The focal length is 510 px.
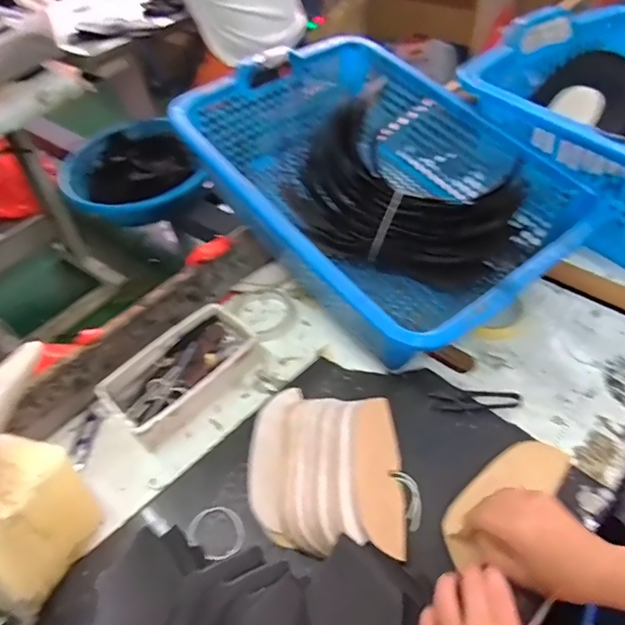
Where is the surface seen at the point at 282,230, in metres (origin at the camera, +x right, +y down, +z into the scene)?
(-0.033, -0.089, 0.558)

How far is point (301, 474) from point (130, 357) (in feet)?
0.95

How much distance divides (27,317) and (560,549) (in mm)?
1924

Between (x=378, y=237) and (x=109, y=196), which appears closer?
(x=378, y=237)

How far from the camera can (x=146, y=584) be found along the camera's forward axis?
0.45m

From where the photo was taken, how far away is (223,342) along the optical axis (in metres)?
0.68

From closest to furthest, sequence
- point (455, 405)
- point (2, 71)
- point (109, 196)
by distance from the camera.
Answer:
1. point (455, 405)
2. point (2, 71)
3. point (109, 196)

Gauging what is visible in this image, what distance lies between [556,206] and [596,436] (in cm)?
29.6

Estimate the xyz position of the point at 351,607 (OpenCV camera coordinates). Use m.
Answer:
(0.033, 0.245, 0.422)

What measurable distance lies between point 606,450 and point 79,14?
6.261 feet

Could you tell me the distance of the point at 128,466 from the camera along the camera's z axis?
593mm

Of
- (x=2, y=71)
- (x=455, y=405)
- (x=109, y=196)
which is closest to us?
(x=455, y=405)

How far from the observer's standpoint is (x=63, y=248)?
1.92 meters

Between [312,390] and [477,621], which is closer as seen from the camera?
[477,621]

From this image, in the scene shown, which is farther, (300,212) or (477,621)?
(300,212)

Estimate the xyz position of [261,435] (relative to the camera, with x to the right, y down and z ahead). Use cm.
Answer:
(-5.6, 13.6, 56.3)

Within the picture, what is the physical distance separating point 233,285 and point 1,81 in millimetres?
1154

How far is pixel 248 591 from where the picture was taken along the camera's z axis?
42.2cm

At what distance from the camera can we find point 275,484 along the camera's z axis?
20.36 inches

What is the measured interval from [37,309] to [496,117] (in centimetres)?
173.7

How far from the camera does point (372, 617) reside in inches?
16.53

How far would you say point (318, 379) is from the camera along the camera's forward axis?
64.1cm

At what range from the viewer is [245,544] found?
0.50 meters
